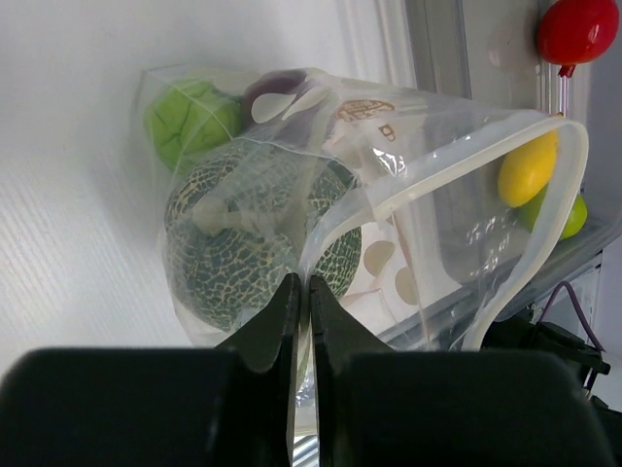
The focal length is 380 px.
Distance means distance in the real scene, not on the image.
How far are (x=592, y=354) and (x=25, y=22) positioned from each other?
0.624 metres

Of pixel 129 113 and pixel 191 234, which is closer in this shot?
pixel 191 234

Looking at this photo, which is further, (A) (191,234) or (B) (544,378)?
(A) (191,234)

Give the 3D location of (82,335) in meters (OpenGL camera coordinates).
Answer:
(-0.185, -0.079, -0.302)

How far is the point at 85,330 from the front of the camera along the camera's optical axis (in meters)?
0.302

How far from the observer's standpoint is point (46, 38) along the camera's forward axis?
0.816 ft

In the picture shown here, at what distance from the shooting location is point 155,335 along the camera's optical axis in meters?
0.331

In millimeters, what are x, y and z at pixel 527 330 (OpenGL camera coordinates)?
(286, -124, -500)

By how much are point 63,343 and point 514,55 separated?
56.4cm

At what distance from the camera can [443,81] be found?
41.6 centimetres

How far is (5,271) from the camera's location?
26.8 cm

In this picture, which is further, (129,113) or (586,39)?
(586,39)

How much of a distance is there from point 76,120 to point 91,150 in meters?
0.022

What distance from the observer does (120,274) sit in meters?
0.306

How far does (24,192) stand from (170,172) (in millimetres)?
99

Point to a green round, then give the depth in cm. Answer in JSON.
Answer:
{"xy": [190, 117], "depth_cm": 25.1}

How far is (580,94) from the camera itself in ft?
1.761

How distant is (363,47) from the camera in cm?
36.0
